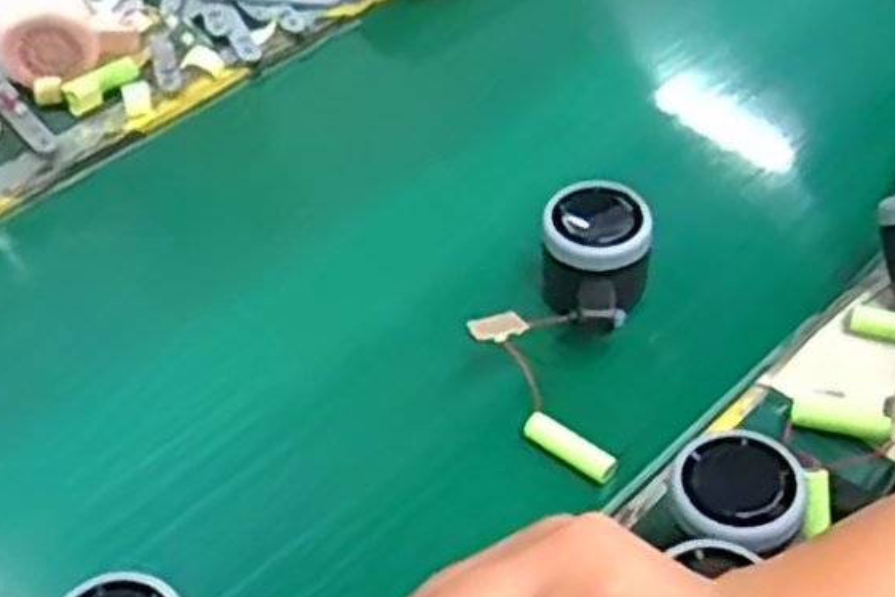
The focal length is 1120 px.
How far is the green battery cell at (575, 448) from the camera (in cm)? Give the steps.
Endpoints: (525, 420), (612, 476)
True span ≈ 5.1 cm
Apparent span = √((612 - 525)² + (476 - 420)²) = 103 px
Distance = focal length · true span / apparent span = 1120 · 5.1 / 103 = 55.5 cm
